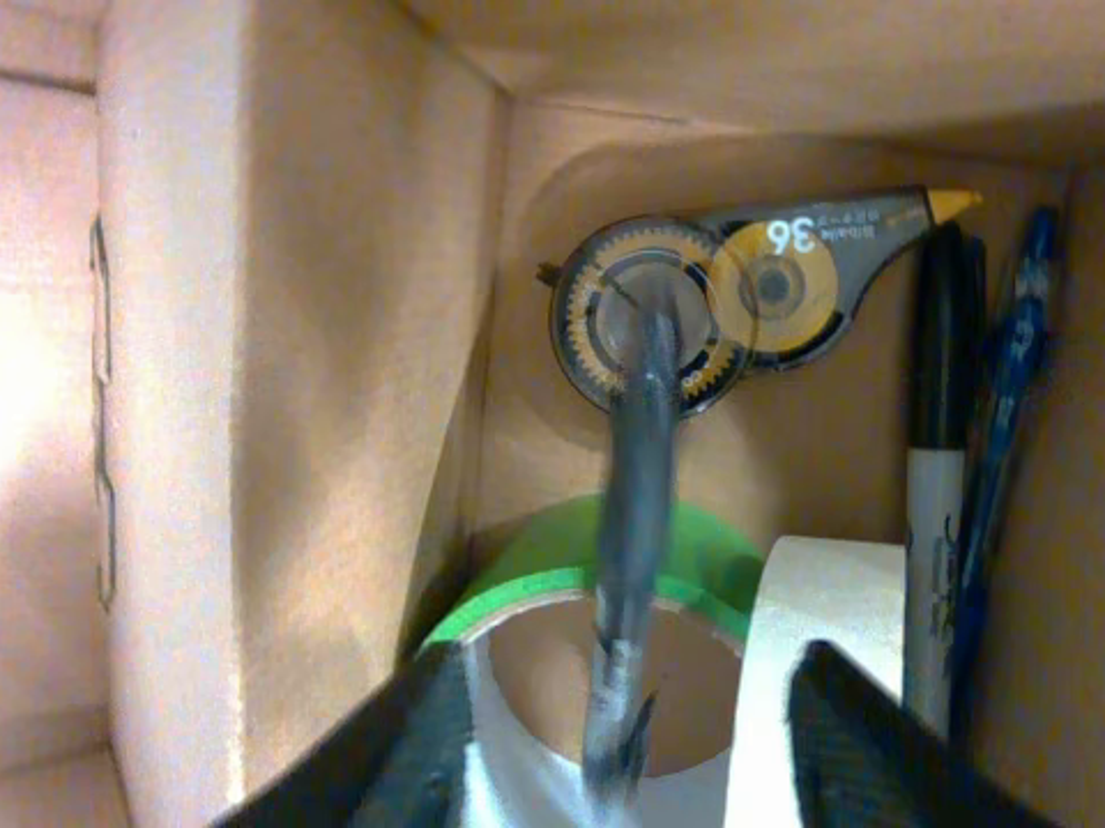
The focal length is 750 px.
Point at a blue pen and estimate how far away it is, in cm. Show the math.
Position in the image: (1018, 346)
Edges: (953, 666), (1047, 209)
Span in the image = √((1047 − 953)² + (666 − 209)²) = 467 px
Real span ≈ 10.9 cm
Distance from the camera = focal length × real span / span in the image = 750 × 10.9 / 467 = 17.5 cm
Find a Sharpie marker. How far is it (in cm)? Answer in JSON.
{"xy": [947, 332], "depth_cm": 17.0}
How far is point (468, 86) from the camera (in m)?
0.150
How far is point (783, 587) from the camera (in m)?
0.135
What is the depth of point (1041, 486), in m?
0.164
